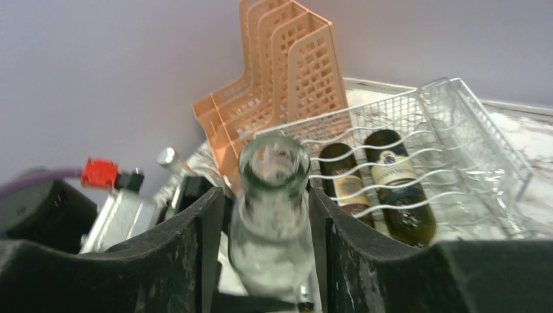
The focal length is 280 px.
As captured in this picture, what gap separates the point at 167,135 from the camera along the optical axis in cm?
78.1

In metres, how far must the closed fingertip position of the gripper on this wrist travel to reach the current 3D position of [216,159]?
0.572

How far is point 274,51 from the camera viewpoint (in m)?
0.543

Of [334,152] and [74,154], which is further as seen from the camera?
[74,154]

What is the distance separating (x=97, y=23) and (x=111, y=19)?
30mm

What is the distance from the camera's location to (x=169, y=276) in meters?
0.071

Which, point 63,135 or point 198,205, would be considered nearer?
point 198,205

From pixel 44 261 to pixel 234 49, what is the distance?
2.966 ft

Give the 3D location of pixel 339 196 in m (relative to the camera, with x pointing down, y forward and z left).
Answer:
(0.065, 0.479, -0.104)

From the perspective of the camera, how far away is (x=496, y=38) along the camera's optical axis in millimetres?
511

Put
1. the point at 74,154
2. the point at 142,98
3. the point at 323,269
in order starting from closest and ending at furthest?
the point at 323,269
the point at 74,154
the point at 142,98

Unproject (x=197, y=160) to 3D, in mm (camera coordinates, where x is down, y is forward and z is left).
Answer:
(5, 789, 225)

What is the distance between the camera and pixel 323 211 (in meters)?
0.107

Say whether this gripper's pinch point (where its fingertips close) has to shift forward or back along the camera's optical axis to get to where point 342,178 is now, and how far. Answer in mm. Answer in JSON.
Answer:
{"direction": "forward", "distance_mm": 351}

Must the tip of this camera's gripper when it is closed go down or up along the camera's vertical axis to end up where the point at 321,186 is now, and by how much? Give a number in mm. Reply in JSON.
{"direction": "down", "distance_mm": 35}

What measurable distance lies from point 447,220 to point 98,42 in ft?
2.517

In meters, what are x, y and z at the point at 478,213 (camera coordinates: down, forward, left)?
(0.092, 0.466, -0.333)

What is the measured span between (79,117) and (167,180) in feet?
0.916

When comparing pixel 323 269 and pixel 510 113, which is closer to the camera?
pixel 323 269

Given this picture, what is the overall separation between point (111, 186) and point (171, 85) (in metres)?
0.635

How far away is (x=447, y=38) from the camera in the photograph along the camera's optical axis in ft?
1.846

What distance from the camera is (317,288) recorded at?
0.438 meters

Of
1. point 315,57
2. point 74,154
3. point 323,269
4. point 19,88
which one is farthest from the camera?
point 74,154

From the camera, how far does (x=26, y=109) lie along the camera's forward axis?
0.542 metres

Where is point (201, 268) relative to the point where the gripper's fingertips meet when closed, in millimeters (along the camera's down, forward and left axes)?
(20, -51, 21)

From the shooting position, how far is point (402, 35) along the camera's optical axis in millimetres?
612

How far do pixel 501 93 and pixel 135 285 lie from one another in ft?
2.412
